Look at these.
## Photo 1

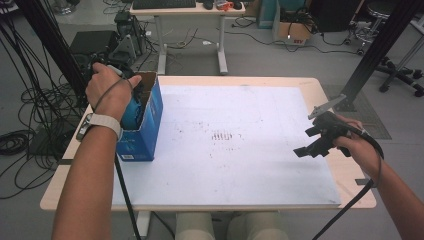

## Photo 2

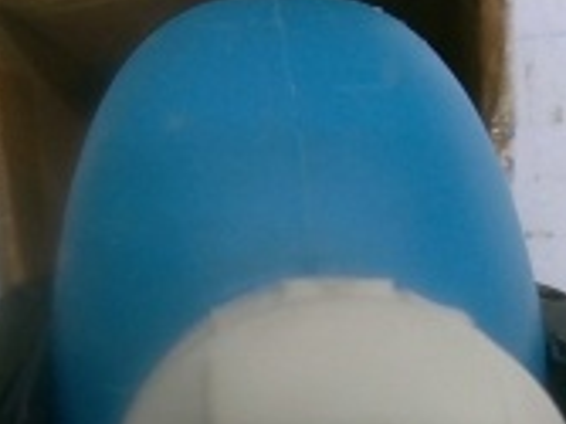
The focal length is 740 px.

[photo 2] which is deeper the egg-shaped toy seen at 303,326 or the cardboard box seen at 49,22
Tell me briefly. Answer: The cardboard box sits farther back.
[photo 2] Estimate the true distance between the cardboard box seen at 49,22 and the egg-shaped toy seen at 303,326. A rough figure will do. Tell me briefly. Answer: 0.12 metres or so.
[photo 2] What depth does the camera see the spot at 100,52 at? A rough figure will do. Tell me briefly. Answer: It's about 0.18 metres away.
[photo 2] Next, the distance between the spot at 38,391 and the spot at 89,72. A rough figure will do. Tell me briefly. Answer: It's about 0.13 metres.
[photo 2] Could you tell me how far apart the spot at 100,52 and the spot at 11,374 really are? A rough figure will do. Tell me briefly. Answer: Around 0.12 metres, point to point.
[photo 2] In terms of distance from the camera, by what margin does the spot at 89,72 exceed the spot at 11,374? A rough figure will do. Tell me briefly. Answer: 0.12 metres.
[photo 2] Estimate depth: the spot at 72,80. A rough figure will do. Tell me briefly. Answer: The camera is 0.18 metres from the spot at 72,80.
